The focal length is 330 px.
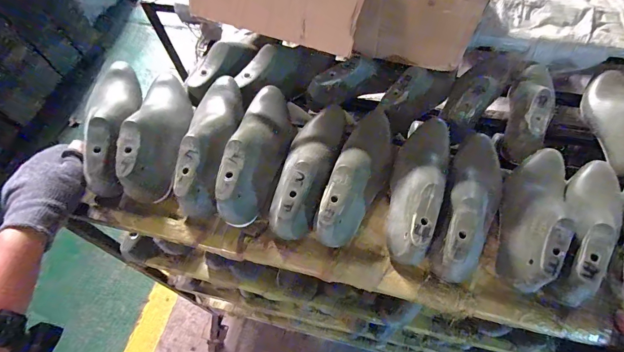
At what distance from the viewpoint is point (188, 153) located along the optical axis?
1.413ft

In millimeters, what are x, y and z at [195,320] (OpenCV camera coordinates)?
(-467, 585, 1341)

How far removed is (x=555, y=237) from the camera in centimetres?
36.6

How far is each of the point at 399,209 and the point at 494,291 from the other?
15.9 centimetres

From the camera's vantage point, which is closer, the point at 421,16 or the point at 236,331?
the point at 421,16

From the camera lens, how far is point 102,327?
135.4 cm

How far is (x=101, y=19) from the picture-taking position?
2.319 meters

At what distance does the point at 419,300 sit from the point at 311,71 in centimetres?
41.6

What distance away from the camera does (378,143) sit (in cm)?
51.1

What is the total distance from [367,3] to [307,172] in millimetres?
306

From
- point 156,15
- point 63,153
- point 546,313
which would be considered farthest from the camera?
point 156,15

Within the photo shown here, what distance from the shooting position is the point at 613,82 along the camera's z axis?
62.3 centimetres

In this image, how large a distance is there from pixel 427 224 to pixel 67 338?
1536mm

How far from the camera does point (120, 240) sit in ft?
1.960

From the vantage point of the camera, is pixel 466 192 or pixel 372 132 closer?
pixel 466 192

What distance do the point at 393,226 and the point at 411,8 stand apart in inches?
13.82

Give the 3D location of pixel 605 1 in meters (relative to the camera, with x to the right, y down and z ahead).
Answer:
(0.635, -0.376, 0.689)

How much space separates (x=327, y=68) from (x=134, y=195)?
0.373m

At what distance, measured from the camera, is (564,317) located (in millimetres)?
382

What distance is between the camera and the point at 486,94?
572 mm

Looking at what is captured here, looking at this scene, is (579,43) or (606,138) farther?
(579,43)

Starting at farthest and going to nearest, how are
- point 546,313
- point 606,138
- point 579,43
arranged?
1. point 579,43
2. point 606,138
3. point 546,313

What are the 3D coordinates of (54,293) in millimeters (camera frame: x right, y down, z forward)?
(-1035, 475, 1372)
